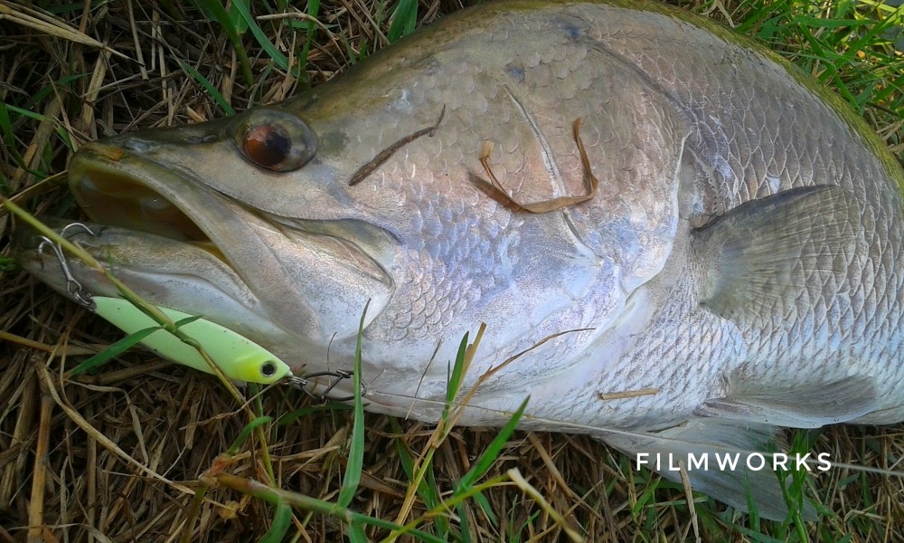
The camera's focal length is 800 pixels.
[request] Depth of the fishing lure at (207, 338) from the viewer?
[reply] About 30.9 centimetres
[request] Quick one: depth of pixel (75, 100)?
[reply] About 40.9 centimetres
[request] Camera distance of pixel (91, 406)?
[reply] About 39.0 centimetres
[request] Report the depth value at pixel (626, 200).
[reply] About 35.8 centimetres
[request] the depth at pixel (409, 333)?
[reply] About 32.0 centimetres
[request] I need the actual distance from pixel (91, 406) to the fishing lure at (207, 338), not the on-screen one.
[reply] About 12.1 centimetres
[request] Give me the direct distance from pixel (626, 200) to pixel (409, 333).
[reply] About 11.7 centimetres
